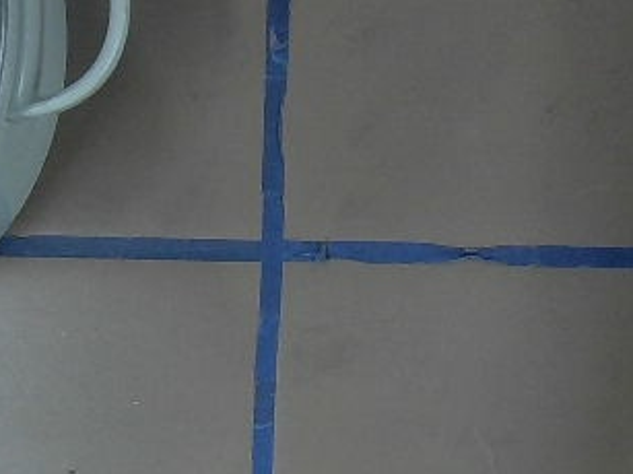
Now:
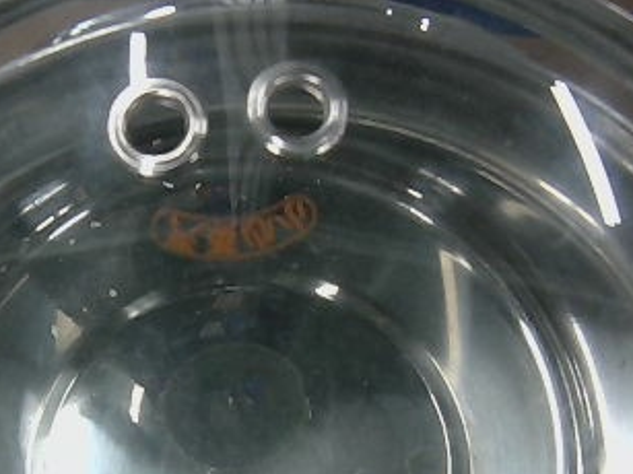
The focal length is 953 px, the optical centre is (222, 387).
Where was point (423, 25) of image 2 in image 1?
out of view
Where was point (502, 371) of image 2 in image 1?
out of view
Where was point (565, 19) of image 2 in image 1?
out of view
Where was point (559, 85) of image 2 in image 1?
out of view
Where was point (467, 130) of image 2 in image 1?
out of view
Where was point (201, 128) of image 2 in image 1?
out of view
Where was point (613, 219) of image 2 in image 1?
out of view
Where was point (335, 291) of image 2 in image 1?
out of view
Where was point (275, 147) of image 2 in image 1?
out of view
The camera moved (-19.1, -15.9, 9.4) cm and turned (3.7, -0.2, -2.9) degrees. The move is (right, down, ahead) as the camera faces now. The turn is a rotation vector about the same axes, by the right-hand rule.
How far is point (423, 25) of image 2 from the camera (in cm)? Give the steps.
Same point in image 1: out of view, so can't triangulate
Depth ≈ 18.3 cm
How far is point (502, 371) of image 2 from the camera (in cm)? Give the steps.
Same point in image 1: out of view, so can't triangulate
Depth ≈ 24.8 cm
